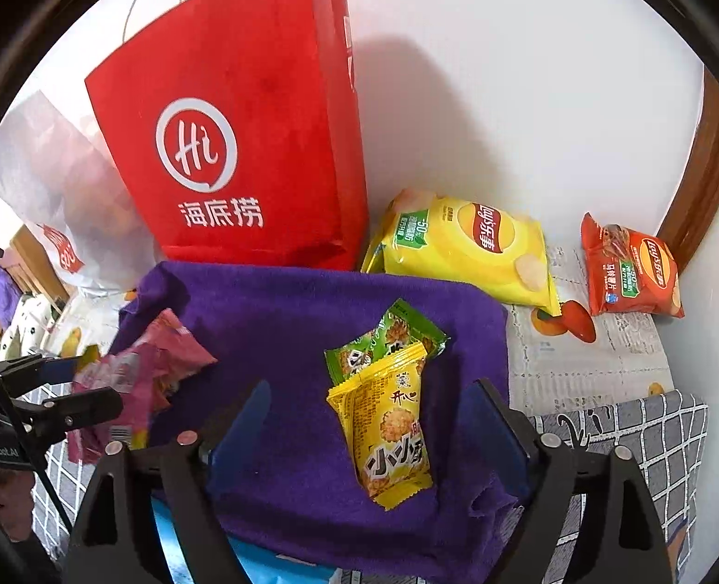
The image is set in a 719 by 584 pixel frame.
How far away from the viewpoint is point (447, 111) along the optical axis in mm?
225

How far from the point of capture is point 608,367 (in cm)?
18.6

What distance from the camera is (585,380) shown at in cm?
18.2

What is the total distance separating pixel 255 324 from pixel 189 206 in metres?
0.124

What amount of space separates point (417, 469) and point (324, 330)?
0.137 meters

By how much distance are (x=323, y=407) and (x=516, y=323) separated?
0.182 meters

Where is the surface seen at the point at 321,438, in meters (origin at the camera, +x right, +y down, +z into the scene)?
(-0.027, 0.099, 0.175)

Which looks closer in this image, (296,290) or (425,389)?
(425,389)

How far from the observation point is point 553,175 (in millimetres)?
244

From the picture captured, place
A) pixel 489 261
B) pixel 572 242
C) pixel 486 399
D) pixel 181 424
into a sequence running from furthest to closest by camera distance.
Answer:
pixel 572 242 > pixel 489 261 > pixel 181 424 > pixel 486 399

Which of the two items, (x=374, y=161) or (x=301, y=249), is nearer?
(x=301, y=249)

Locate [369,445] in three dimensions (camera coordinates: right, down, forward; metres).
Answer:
(0.004, 0.072, 0.121)

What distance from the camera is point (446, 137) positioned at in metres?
0.245

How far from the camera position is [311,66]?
11.7cm

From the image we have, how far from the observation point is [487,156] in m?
0.250

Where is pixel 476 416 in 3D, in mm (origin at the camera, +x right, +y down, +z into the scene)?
(43, 45, 91)

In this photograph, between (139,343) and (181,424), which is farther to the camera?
(181,424)

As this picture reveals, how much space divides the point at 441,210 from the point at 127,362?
0.940ft

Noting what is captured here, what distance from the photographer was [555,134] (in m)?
0.210

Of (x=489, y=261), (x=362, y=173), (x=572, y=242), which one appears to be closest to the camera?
(x=489, y=261)

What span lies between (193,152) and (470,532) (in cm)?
30.9

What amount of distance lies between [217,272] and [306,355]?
12.4 centimetres

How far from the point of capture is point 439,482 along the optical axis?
0.468ft
